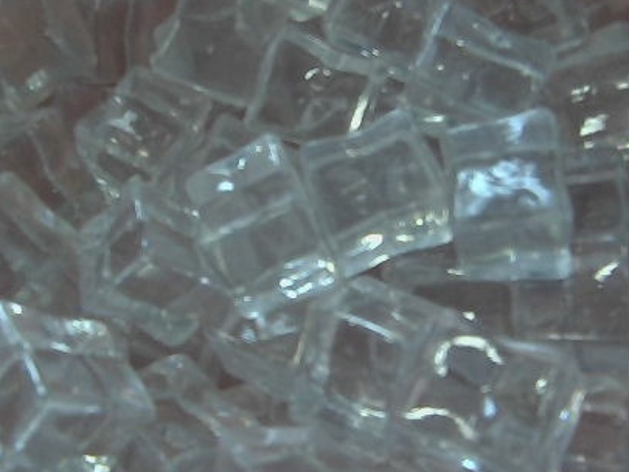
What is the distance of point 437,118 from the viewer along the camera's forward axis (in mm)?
156

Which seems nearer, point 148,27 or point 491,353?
point 491,353

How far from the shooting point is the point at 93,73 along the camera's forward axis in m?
0.161

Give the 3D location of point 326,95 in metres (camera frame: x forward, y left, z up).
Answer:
(0.156, -0.003, 0.031)

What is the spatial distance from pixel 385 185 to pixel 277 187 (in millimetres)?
22

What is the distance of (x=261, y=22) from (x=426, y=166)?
0.161 ft

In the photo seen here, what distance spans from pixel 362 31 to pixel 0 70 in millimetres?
79

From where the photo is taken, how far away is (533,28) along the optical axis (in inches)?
6.69

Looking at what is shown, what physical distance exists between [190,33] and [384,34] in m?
0.043

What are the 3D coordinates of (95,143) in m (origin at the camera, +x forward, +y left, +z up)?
(0.153, 0.048, 0.020)

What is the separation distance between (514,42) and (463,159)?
0.099ft

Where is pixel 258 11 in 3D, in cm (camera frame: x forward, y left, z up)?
(15.7, 1.2, 5.0)

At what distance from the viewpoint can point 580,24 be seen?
0.169 meters

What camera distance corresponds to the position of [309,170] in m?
0.144

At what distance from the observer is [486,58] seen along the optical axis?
155 mm

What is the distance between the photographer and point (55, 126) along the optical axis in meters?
0.152

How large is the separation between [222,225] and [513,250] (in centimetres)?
5.6

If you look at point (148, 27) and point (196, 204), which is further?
point (148, 27)

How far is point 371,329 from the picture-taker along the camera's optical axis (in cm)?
13.6

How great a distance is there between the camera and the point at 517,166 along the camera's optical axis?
14.2 cm
